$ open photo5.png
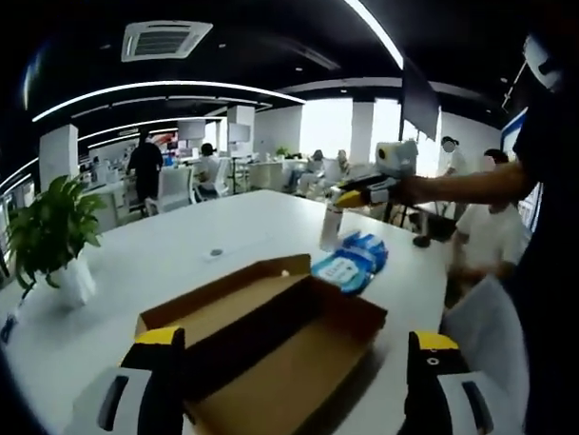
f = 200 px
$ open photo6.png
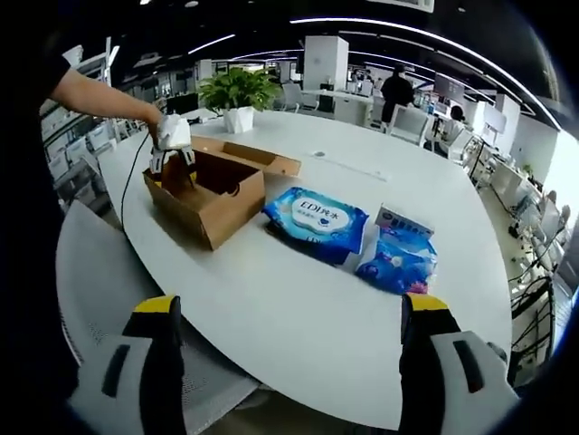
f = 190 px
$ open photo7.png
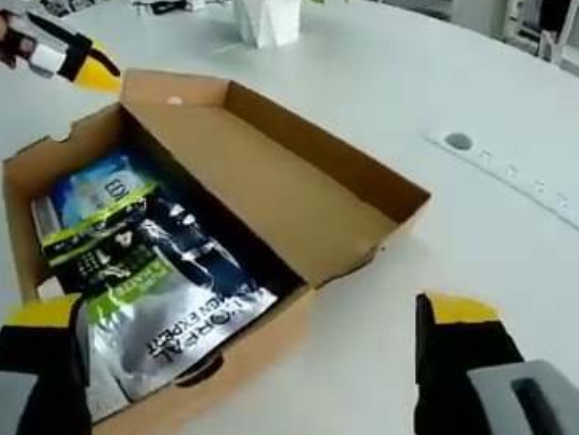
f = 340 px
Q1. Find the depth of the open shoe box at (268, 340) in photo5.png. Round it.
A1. The depth of the open shoe box at (268, 340) in photo5.png is 1 ft.

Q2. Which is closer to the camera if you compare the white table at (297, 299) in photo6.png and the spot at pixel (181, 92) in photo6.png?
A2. For the white table at (297, 299) in photo6.png versus the spot at pixel (181, 92) in photo6.png, closer to the camera is the white table at (297, 299) in photo6.png.

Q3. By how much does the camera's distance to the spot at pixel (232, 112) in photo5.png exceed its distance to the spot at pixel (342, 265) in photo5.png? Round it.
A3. The camera's distance to the spot at pixel (232, 112) in photo5.png is greater than its distance to the spot at pixel (342, 265) in photo5.png by 15 ft.

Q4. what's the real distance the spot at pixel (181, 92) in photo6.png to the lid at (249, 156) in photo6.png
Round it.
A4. The real-world distance between the spot at pixel (181, 92) in photo6.png and the lid at (249, 156) in photo6.png is approximately 22 ft.

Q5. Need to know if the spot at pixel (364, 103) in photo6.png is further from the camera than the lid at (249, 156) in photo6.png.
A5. Yes.

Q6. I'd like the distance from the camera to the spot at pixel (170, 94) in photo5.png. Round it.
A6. The camera's distance to the spot at pixel (170, 94) in photo5.png comes out to 11 ft.

